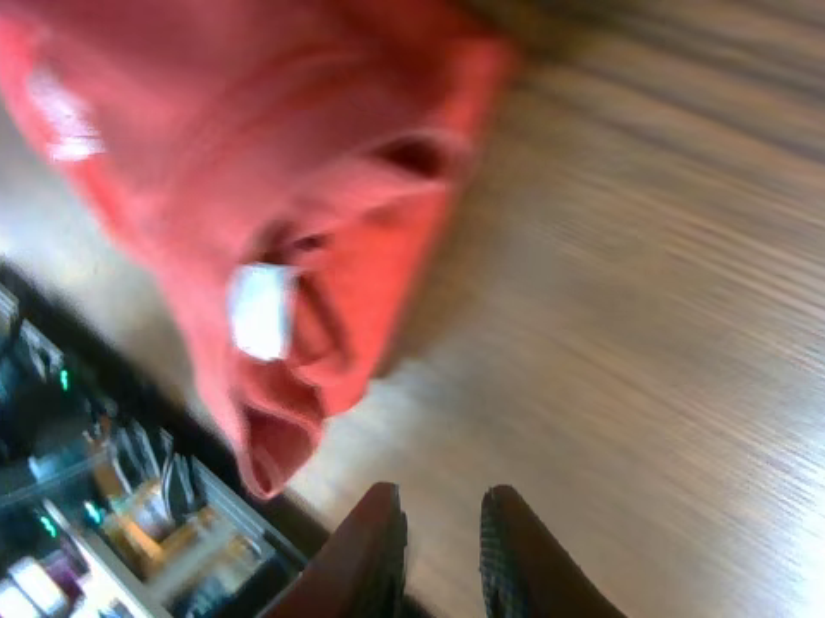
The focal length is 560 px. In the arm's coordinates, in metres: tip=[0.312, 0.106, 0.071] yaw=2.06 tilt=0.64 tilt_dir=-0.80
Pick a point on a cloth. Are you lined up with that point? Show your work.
Cloth: pixel (256, 126)
Spot straight below the gripper: (619, 297)
Offset right in the picture ≈ -0.074 m
Offset up in the picture ≈ 0.045 m
Picture right, in the arm's axes = (cos(yaw), sin(yaw)) = (cos(2.06), sin(2.06)) = (-0.470, 0.883)
Picture up, in the arm's axes = (-sin(yaw), cos(yaw)) = (-0.883, -0.470)
Move = offset right * picture right + offset up * picture up = -0.074 * (-0.470, 0.883) + 0.045 * (-0.883, -0.470) = (-0.005, -0.086) m
New position = tip + move = (0.312, 0.106) + (-0.005, -0.086) = (0.307, 0.020) m
Distance to move = sqrt((-0.005)^2 + (-0.086)^2) = 0.086 m
Lined up (within 0.02 m)? 0.086 >= 0.02, so no
